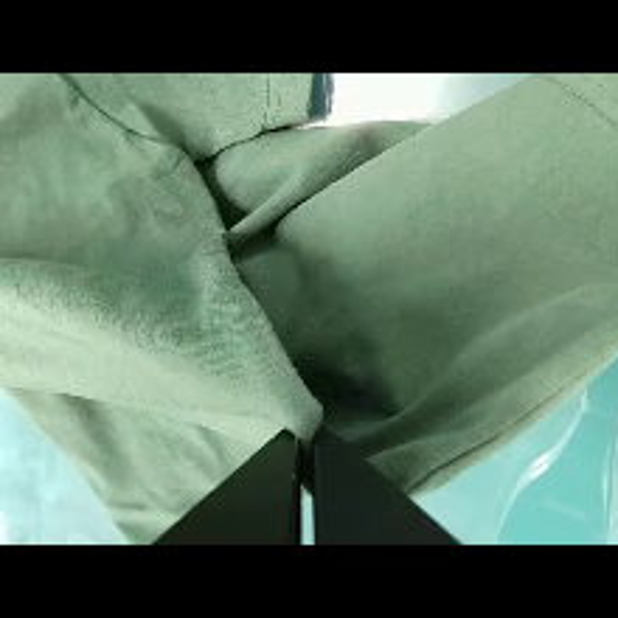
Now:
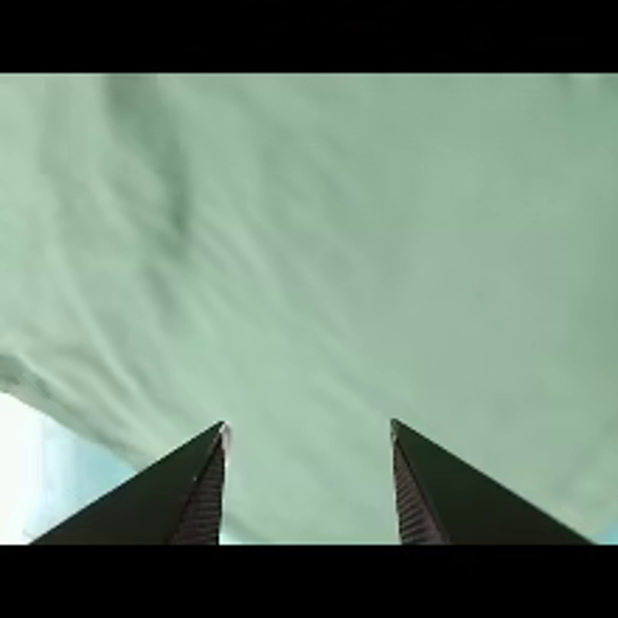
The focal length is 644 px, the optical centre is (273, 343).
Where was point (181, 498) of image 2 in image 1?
on the gripper
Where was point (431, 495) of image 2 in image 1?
on the gripper
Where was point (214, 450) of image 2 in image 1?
on the gripper
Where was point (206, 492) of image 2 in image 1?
on the gripper
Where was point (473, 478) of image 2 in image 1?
on the gripper
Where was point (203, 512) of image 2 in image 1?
on the gripper
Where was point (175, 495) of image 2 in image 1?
on the gripper
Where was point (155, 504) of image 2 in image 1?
on the gripper
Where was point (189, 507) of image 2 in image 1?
on the gripper
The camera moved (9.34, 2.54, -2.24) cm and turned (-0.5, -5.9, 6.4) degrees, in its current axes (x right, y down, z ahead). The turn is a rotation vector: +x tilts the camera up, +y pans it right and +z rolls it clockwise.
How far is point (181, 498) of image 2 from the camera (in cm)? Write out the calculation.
In image 1: it moves with the camera, so can't triangulate
Depth by eye ≈ 12.6 cm
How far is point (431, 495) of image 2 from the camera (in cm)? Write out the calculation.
In image 1: it moves with the camera, so can't triangulate
Depth by eye ≈ 12.6 cm
